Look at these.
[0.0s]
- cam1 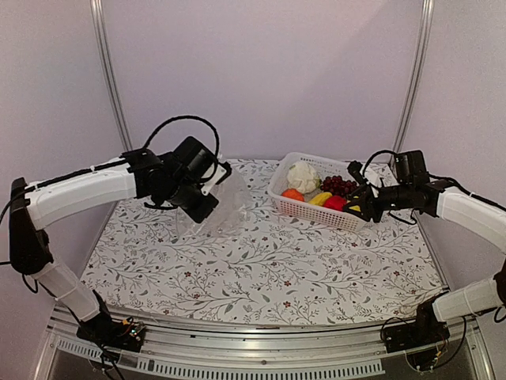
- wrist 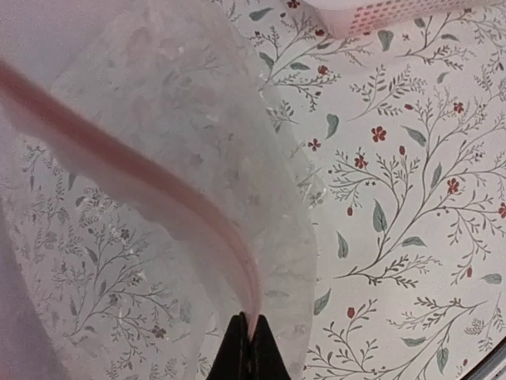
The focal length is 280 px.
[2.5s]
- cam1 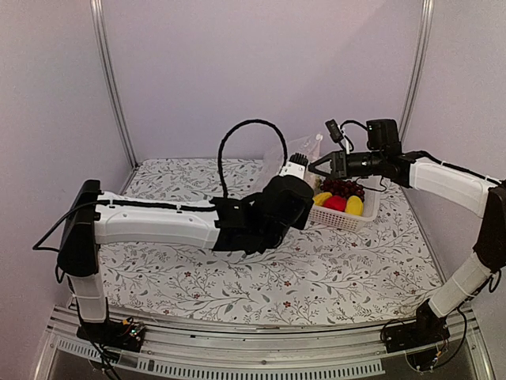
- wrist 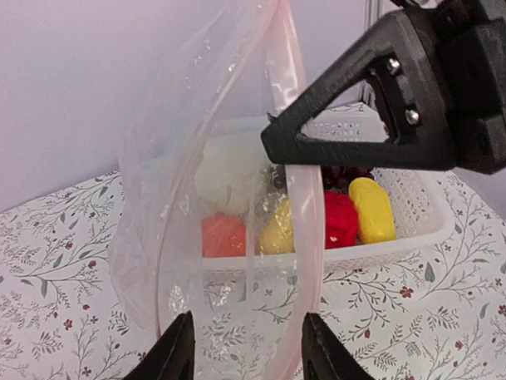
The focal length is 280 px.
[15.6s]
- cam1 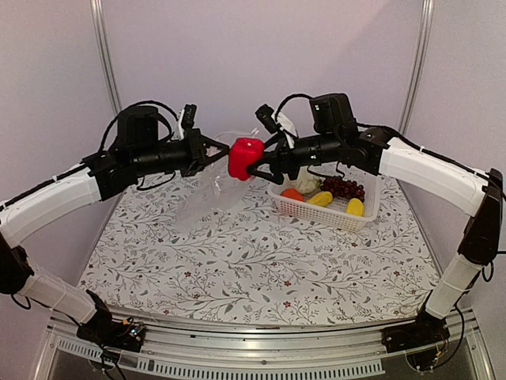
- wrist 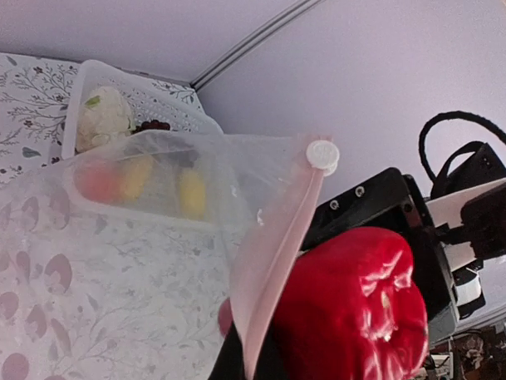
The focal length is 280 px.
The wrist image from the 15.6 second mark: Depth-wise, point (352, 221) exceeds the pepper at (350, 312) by 0.06 m.
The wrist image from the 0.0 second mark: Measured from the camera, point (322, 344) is 0.25 m away.
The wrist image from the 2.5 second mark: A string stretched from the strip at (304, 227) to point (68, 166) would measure 0.57 m.
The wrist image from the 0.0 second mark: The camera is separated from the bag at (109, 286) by 0.32 m.
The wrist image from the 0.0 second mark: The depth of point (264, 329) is 0.08 m.
